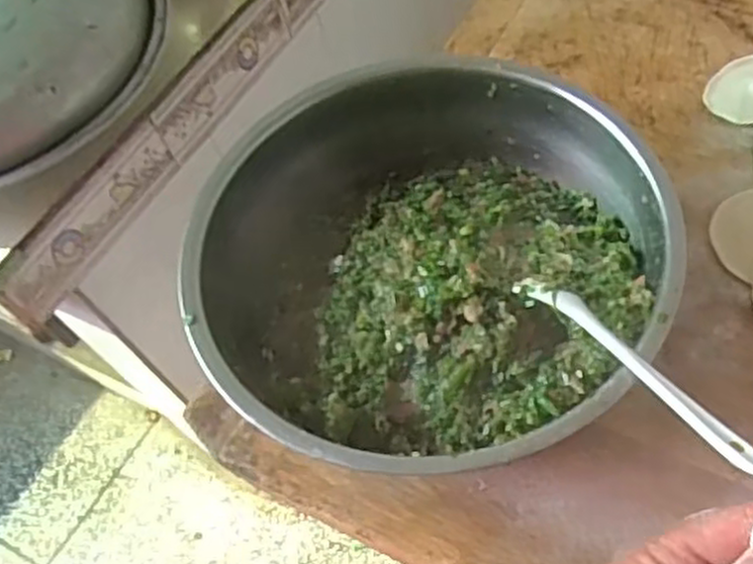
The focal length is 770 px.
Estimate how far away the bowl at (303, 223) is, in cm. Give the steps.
Edges: (178, 260), (687, 260)
Actual span ≈ 25.3 cm
Apparent span = 687 - 178 = 509 px
Distance = focal length × actual span / apparent span = 770 × 25.3 / 509 = 38.3 cm
